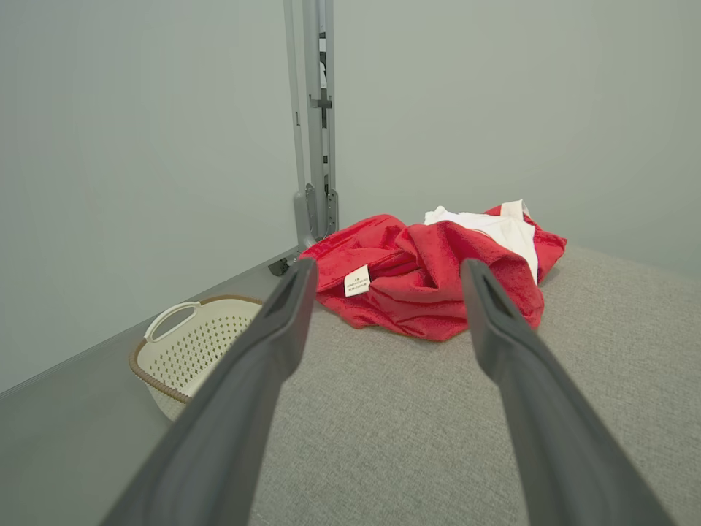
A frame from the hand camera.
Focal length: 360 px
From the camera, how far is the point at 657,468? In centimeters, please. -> 20.8
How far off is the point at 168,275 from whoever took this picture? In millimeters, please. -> 832
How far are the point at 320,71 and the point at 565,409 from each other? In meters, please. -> 1.078
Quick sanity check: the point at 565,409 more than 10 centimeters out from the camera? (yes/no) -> No.
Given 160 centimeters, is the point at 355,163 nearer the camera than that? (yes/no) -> Yes.
